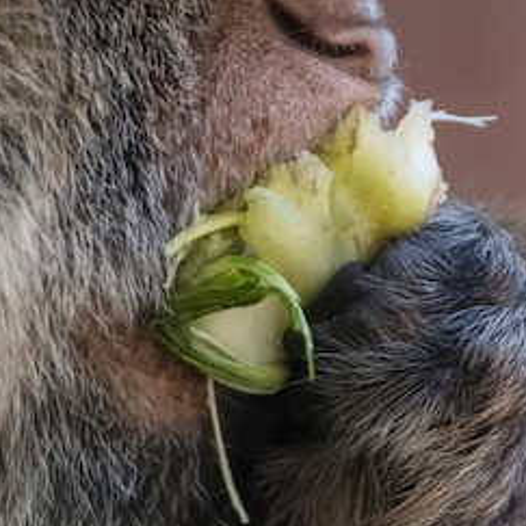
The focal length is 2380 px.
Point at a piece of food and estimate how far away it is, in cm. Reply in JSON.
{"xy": [291, 252], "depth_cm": 34.7}
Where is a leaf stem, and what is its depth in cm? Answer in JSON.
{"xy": [226, 457], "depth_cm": 35.2}
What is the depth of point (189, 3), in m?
0.339
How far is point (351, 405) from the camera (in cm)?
35.0
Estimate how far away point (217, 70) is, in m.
0.341
